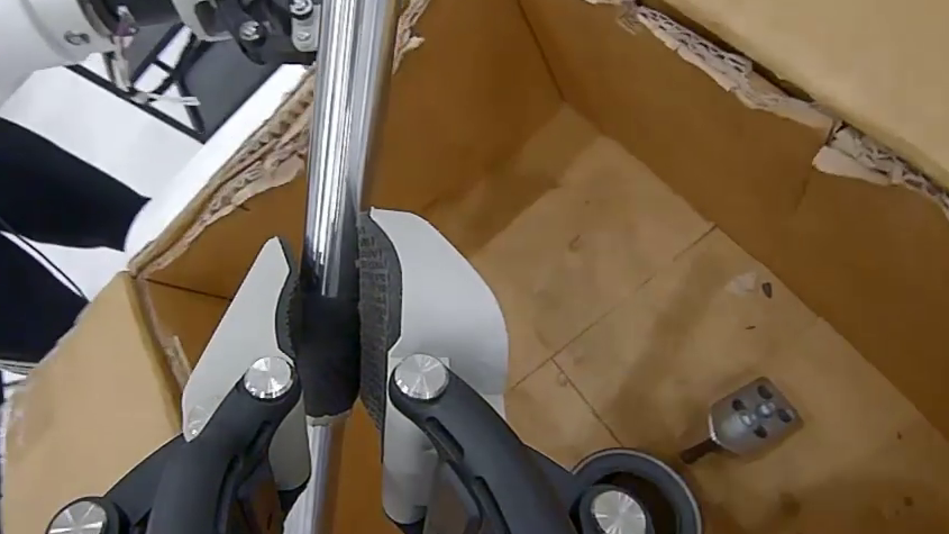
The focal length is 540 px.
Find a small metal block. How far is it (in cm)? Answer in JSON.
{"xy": [755, 419], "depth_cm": 22.8}
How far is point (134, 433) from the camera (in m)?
0.217
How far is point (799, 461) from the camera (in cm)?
23.5
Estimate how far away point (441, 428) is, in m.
0.079
